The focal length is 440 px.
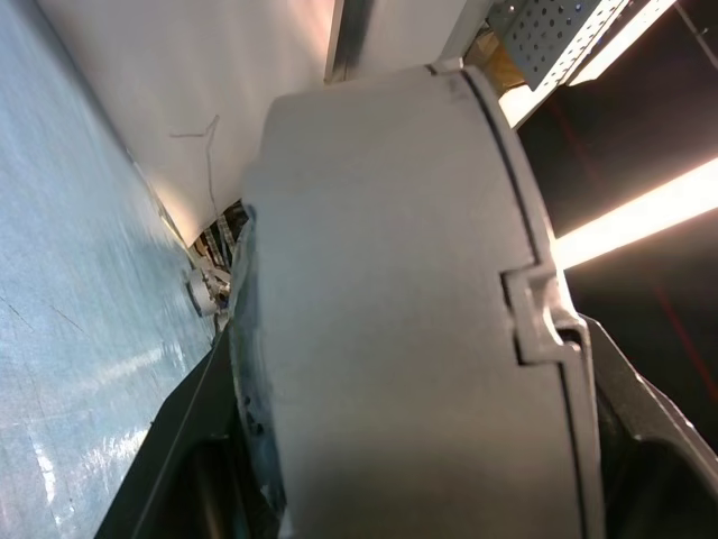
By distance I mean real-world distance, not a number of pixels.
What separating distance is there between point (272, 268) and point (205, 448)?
27 mm

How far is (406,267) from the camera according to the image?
60 millimetres

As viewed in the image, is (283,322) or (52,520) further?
(52,520)

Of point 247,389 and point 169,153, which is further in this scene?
point 169,153

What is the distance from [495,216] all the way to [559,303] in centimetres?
1.5

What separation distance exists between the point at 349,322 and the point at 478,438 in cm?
2.2

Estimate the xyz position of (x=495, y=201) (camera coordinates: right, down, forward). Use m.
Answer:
(0.019, -0.010, 0.062)

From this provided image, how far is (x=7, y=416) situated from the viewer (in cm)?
17.5

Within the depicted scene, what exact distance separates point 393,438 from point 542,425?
0.02 metres

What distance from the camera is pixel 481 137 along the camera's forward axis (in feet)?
0.21

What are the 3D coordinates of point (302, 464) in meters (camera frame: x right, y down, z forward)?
(-0.008, 0.025, 0.058)

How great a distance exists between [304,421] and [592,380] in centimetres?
4.0

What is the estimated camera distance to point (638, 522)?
0.06m

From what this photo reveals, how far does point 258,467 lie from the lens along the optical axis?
0.207ft

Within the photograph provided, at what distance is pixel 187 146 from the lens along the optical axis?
826mm

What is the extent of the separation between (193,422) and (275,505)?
0.054 ft

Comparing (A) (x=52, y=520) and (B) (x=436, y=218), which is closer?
(B) (x=436, y=218)

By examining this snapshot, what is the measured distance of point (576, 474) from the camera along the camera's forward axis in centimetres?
5.8

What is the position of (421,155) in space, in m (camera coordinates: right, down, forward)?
(0.009, -0.017, 0.064)

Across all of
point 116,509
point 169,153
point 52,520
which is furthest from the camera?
point 169,153

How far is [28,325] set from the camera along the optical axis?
8.74 inches

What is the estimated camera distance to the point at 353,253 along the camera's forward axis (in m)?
0.06

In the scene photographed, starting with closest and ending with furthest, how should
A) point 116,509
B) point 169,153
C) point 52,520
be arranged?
point 116,509, point 52,520, point 169,153
